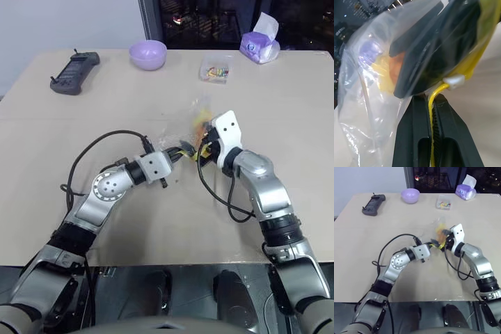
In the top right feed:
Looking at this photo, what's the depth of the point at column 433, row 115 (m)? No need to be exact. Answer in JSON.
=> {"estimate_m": 0.07}
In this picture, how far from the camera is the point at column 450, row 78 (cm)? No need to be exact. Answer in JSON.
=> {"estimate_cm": 8}
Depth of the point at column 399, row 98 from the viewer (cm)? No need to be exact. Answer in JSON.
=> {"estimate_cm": 9}
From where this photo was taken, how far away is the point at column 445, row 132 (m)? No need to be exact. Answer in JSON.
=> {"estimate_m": 0.06}
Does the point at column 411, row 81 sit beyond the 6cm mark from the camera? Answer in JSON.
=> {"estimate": true}
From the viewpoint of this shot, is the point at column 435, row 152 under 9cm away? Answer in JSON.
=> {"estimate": true}
